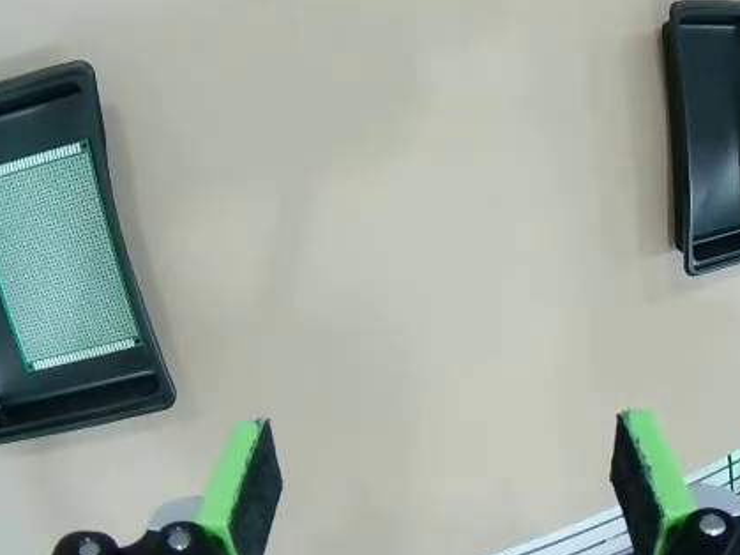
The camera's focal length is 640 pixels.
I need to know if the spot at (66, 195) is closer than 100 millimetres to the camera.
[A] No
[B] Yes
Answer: A
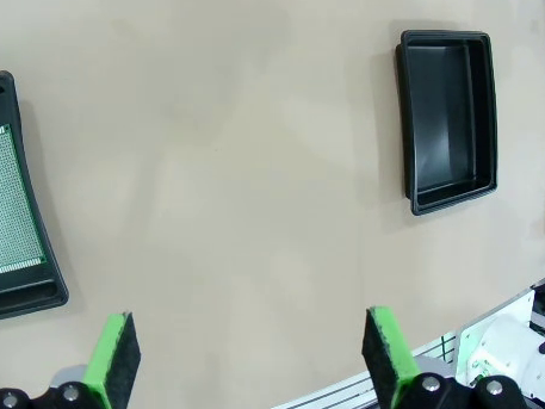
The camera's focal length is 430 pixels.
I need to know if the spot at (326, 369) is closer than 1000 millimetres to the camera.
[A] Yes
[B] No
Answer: A
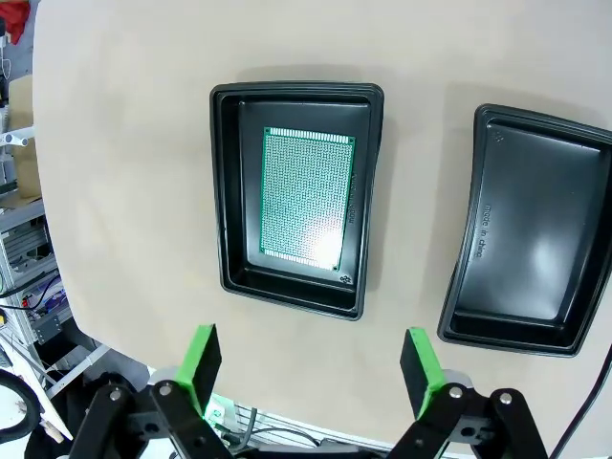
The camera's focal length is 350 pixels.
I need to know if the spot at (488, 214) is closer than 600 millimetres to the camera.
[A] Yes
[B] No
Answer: A
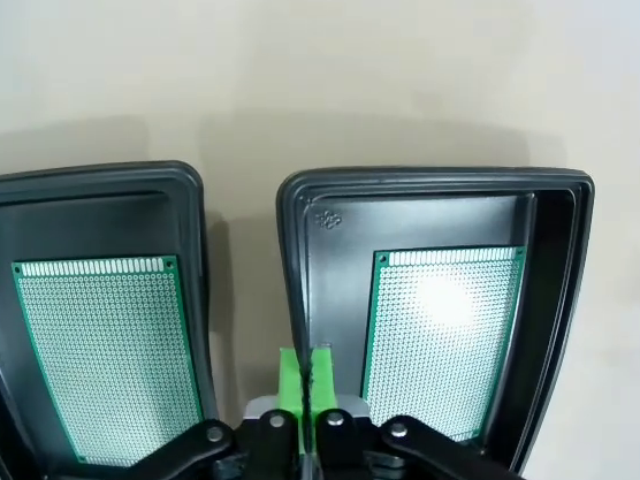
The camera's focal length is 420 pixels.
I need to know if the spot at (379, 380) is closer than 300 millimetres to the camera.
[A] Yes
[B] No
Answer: A
